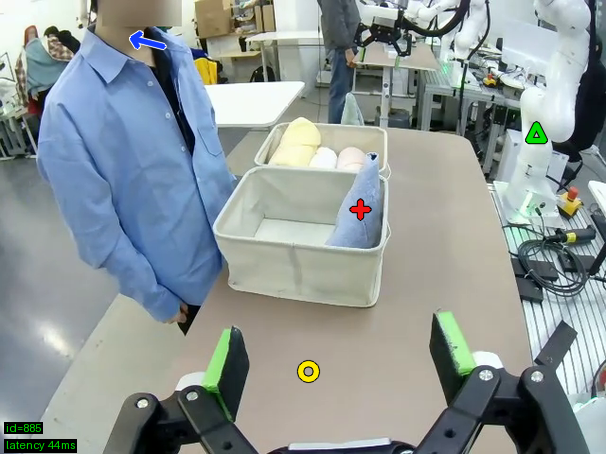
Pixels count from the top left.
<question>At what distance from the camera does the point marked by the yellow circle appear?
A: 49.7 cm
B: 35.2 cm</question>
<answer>A: 49.7 cm</answer>
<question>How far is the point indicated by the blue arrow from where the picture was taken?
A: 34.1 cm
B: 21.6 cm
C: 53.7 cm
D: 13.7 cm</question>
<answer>C: 53.7 cm</answer>
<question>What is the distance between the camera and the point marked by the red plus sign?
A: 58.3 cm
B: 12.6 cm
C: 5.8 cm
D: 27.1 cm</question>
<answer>A: 58.3 cm</answer>
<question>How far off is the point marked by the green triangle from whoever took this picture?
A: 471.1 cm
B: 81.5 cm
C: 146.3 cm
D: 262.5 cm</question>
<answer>B: 81.5 cm</answer>
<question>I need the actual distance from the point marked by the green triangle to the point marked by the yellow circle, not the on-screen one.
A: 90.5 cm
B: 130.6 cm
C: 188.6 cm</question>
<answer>A: 90.5 cm</answer>
